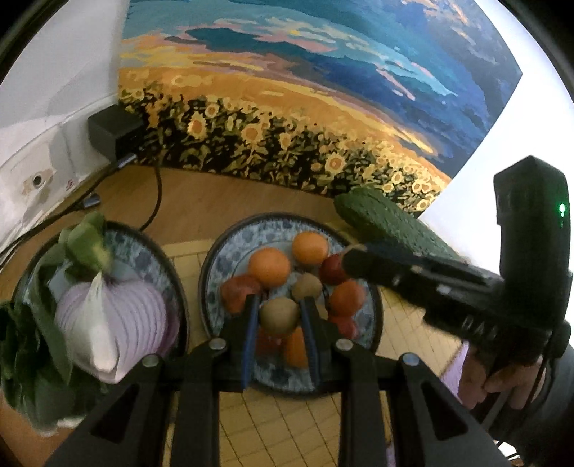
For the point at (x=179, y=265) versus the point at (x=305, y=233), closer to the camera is the point at (x=179, y=265).
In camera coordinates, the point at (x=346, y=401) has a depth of 5.2 cm.
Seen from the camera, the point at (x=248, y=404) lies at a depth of 13.0 cm.
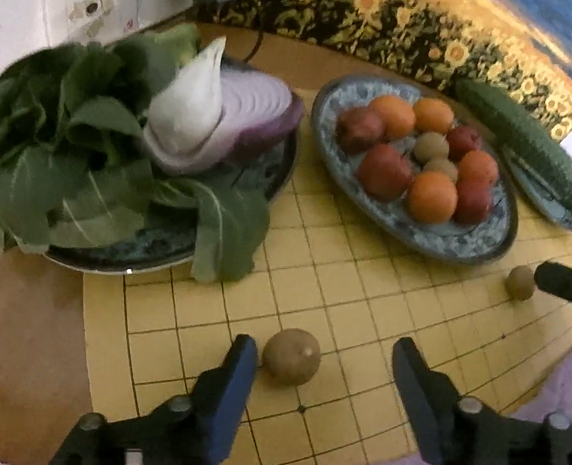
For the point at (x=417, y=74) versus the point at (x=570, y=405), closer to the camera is the point at (x=570, y=405).
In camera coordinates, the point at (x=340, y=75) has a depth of 27.6 cm.
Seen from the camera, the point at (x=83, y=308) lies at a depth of 12.5 cm.
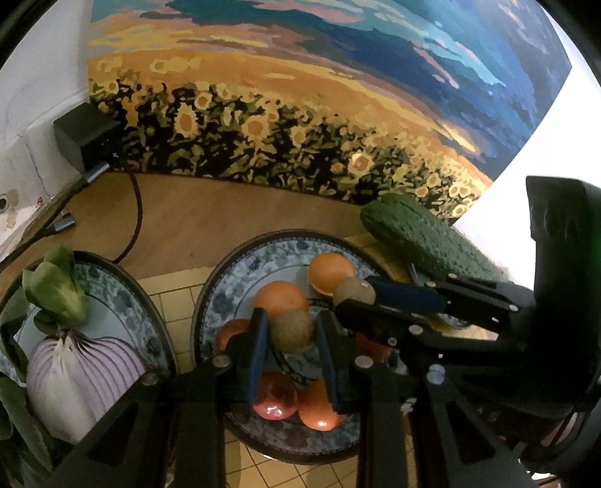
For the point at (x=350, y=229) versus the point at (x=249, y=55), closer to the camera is the point at (x=249, y=55).
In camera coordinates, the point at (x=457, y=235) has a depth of 24.1 cm.
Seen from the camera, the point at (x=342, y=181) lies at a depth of 25.2 cm.
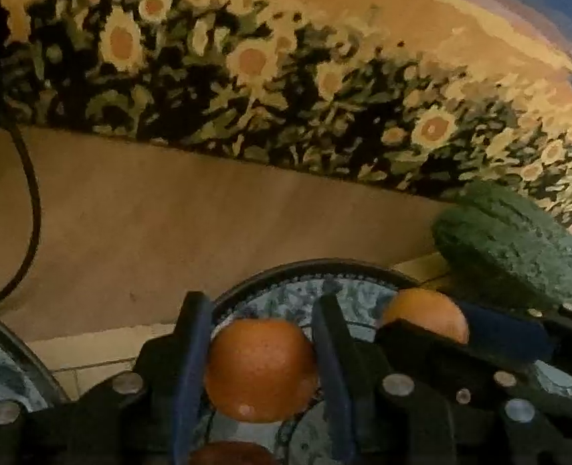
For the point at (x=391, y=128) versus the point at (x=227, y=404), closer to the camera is the point at (x=227, y=404).
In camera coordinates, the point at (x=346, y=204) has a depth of 24.7 cm.
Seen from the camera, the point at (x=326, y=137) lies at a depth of 22.5 cm.
